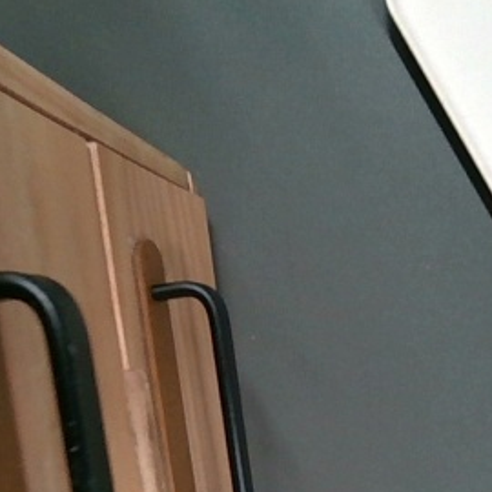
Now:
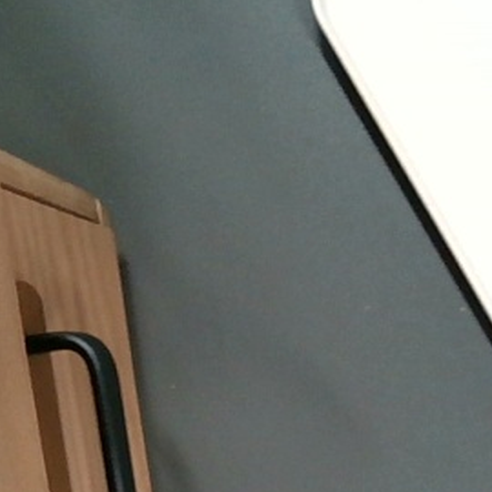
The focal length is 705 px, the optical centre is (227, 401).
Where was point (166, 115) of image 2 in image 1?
[250, 96]
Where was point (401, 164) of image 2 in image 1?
[461, 139]
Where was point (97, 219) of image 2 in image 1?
[189, 189]
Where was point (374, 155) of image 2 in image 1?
[436, 131]
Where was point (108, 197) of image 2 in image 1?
[197, 170]
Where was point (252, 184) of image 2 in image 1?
[326, 157]
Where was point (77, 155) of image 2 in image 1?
[169, 132]
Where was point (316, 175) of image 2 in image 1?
[384, 149]
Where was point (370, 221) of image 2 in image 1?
[432, 189]
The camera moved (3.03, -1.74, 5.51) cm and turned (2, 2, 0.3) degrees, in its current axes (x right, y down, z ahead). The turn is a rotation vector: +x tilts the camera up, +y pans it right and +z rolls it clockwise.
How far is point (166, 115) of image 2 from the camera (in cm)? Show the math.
Match in image 1: (250, 96)
Lens distortion: small
Without the rotation = (250, 96) rotated by (-2, -2, -0.3) degrees = (224, 125)
Disparity in x = 224 − 166 = 58 px
Pixels from centre = 224 − 227 = -3 px
Depth = (focal length × move right − pixels from centre × move ahead) ÷ disparity = (705 × 3.03 − (-3) × 5.51) ÷ 58 = (2136.15 − (-16.53)) ÷ 58 = 2152.68 ÷ 58 = 37.1 cm
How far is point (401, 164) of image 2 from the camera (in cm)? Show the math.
Match in image 1: (461, 139)
Lens distortion: small
Without the rotation = (461, 139) rotated by (-2, -2, -0.3) degrees = (430, 168)
Disparity in x = 430 − 401 = 29 px
Pixels from centre = 430 − 227 = 203 px
Depth = (focal length × move right − pixels from centre × move ahead) ÷ disparity = (705 × 3.03 − 203 × 5.51) ÷ 29 = (2136.15 − 1118.53) ÷ 29 = 1017.62 ÷ 29 = 35.1 cm
